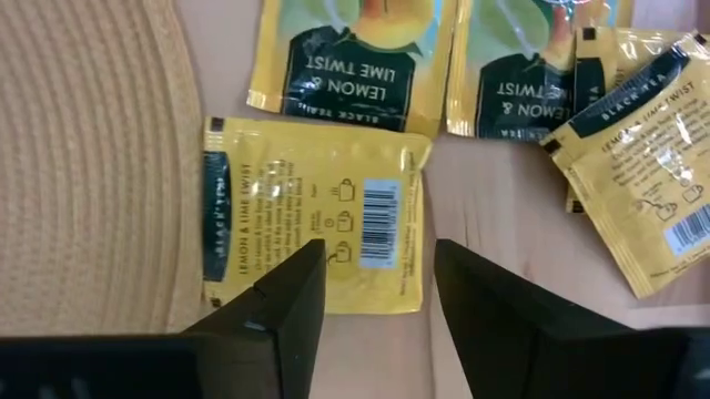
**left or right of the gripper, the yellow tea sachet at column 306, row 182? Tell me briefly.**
Left, as far as I can tell.

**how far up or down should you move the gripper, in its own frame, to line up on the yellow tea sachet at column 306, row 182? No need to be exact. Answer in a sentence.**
Nudge it 2 cm up.

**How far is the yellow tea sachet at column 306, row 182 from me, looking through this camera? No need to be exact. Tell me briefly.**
Looks like 12 cm.

